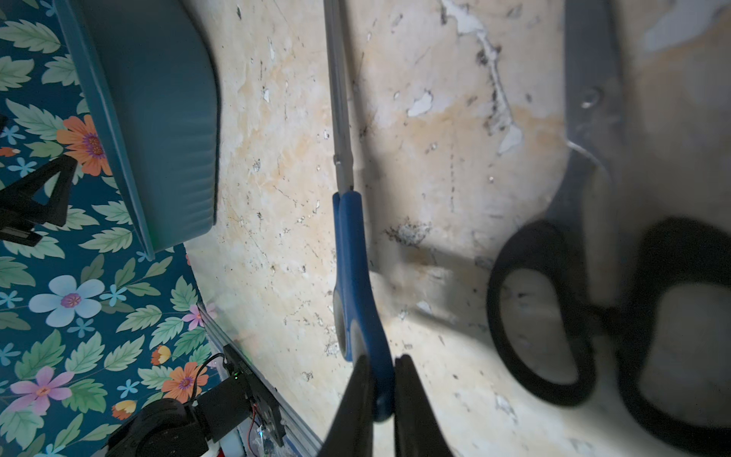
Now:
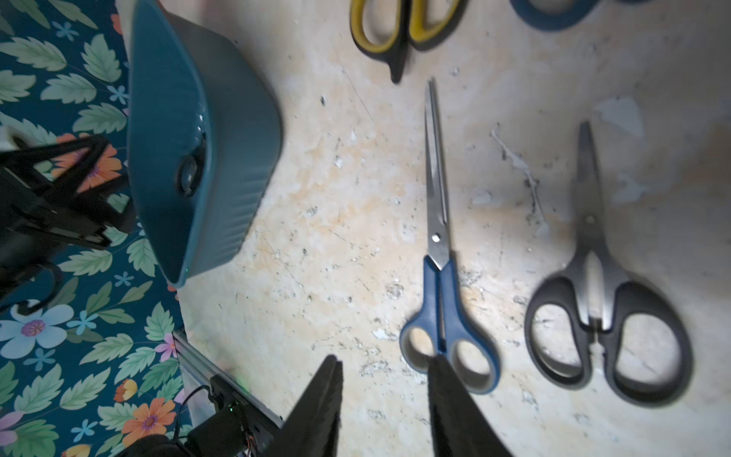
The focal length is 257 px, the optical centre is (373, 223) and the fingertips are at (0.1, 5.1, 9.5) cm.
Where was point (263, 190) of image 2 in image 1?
[215, 149]
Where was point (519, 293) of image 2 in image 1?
[482, 252]
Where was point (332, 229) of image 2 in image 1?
[276, 185]
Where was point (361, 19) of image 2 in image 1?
out of view
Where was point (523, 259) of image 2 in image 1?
[484, 196]
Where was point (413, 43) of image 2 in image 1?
out of view
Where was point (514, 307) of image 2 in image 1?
[476, 274]
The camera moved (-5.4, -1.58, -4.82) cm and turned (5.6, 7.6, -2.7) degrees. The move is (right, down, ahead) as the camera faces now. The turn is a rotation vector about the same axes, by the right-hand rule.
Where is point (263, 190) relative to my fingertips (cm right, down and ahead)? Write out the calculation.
Match in image 1: (215, 149)
Lens distortion: small
Corrected for the turn = (215, 149) rotated by (-5.6, -7.6, 2.7) degrees = (172, 161)
Shift in x = 172 - 263 = -91 px
Pixels from centre = 172 - 373 = -201 px
Depth = (focal length × move right - pixels from centre × move ahead) / shift = (257 × (-5.4) - (-201) × (-4.82)) / (-91) = (-1387.8 - 968.82) / (-91) = -2356.62 / (-91) = 25.9 cm
Right of the camera ≈ -11.2 cm
Down from the camera ≈ -3.2 cm
From the fingertips = (right, down, depth) - fingertips = (-11.2, -3.2, 25.9) - (0.1, 5.1, 9.5) = (-11.3, -8.3, 16.4) cm
Would the fingertips close on that exact spot? no
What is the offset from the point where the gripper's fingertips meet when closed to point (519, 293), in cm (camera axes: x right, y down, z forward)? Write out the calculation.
Match in image 1: (482, 252)
Lens distortion: small
Corrected for the turn = (482, 252) rotated by (-5.6, -7.6, 2.7) degrees = (443, 280)
Shift in x = 443 - 519 = -76 px
Pixels from centre = 443 - 373 = 70 px
Depth = (focal length × move right - pixels from centre × move ahead) / shift = (257 × (-5.4) - 70 × (-4.82)) / (-76) = (-1387.8 - (-337.4)) / (-76) = -1050.4 / (-76) = 13.8 cm
Right of the camera ≈ 7.9 cm
Down from the camera ≈ 3.5 cm
From the fingertips = (right, down, depth) - fingertips = (7.9, 3.5, 13.8) - (0.1, 5.1, 9.5) = (7.8, -1.6, 4.3) cm
Would the fingertips close on that exact spot? no
